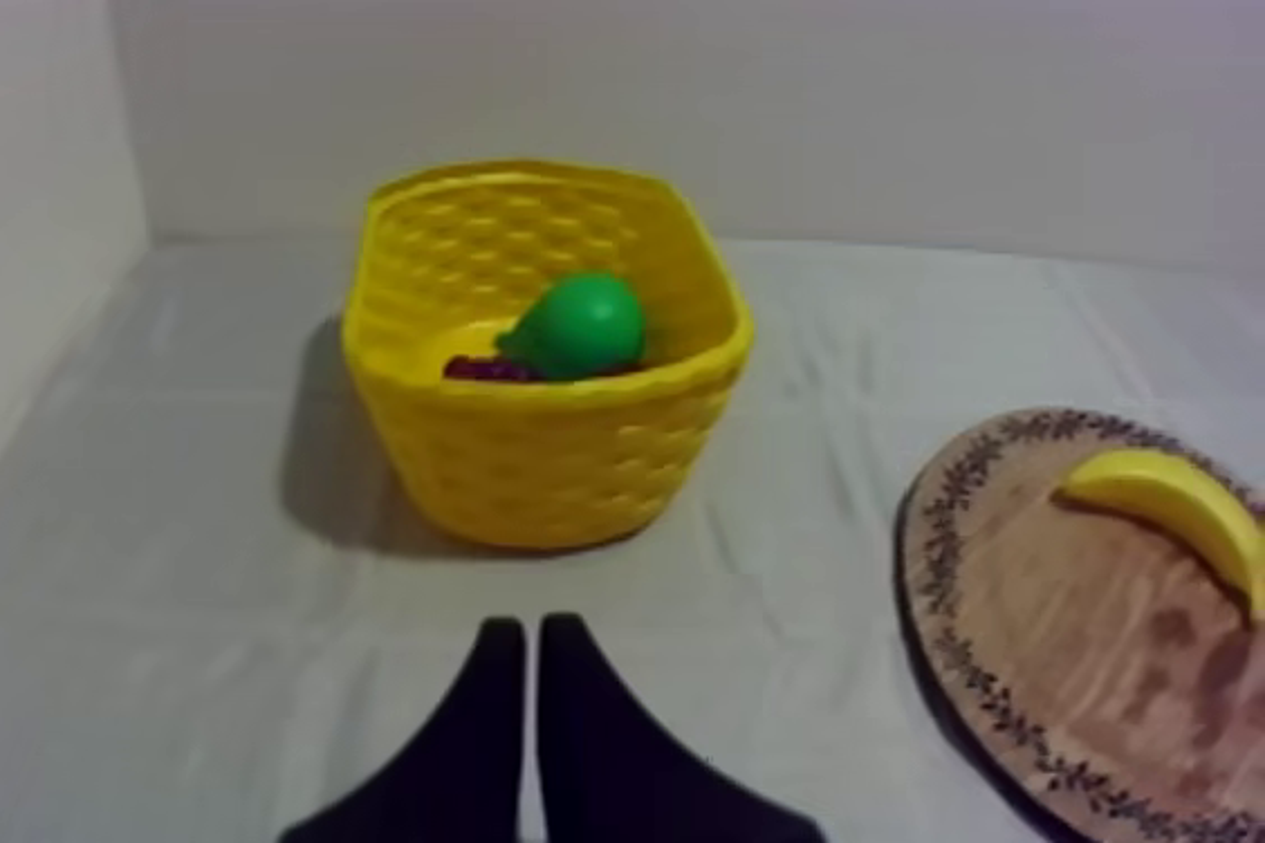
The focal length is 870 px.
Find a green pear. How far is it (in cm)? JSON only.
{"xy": [582, 323], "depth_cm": 50.6}
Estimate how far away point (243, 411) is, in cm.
54.0
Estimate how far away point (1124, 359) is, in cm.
56.3
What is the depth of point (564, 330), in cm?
50.7
